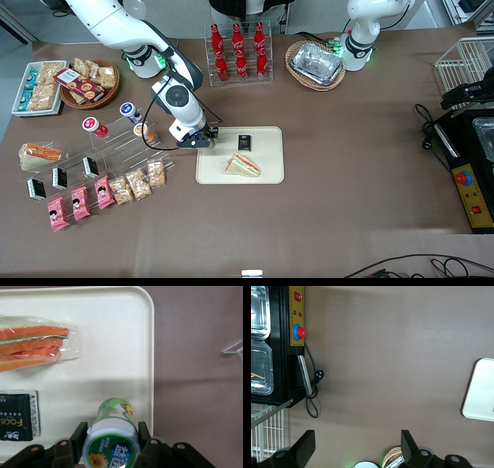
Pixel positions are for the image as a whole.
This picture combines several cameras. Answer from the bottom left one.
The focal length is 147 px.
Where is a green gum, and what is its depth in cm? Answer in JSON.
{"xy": [112, 432], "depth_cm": 12.7}
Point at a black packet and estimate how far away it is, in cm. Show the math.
Pixel: (17, 415)
Edge pixels: (20, 390), (20, 441)
Size in pixels = 441 - 390 = 51 px
Actual size ≈ 7.5 cm
Distance from the camera = focal length * actual size / size in pixels = 147 * 7.5 / 51 = 21.6 cm
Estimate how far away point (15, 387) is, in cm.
23.2
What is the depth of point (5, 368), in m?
0.153
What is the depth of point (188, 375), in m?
0.222
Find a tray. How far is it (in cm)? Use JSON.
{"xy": [114, 362], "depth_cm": 22.2}
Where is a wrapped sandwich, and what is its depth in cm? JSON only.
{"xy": [34, 346], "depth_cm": 17.6}
